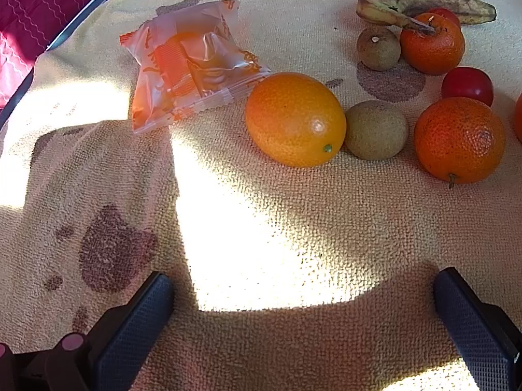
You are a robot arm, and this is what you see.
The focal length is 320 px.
1. Next, the distance between the packaged fruit bag at <192, 66> and the orange at <295, 119>.
A) 1.2 cm
B) 2.6 cm
C) 5.7 cm
C
2. What's the distance from my viewpoint to the packaged fruit bag at <192, 66>?
A) 4.5 cm
B) 13.2 cm
C) 7.7 cm
B
3. Set the gripper width for the orange at <295, 119>: how wide is it?
A) 7.6 cm
B) 4.2 cm
B
4. What depth does the camera see the orange at <295, 119> at?
A) 6.7 cm
B) 11.8 cm
C) 21.0 cm
D) 37.2 cm
B
